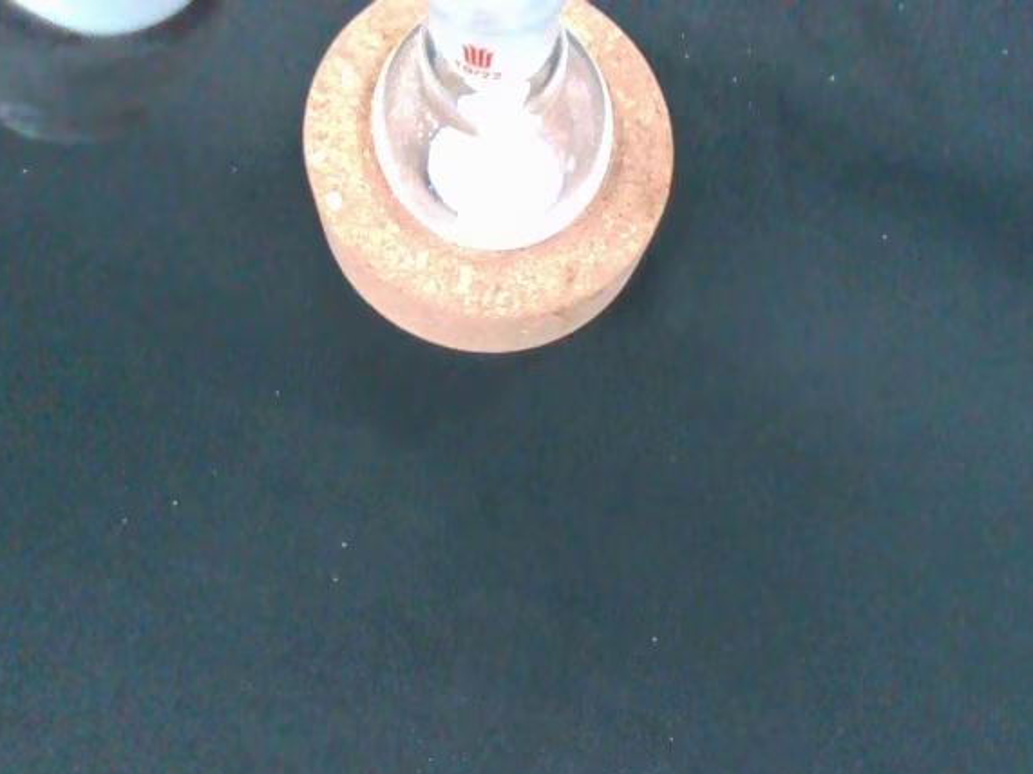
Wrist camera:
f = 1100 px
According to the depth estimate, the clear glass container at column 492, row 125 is 208 mm from the camera.
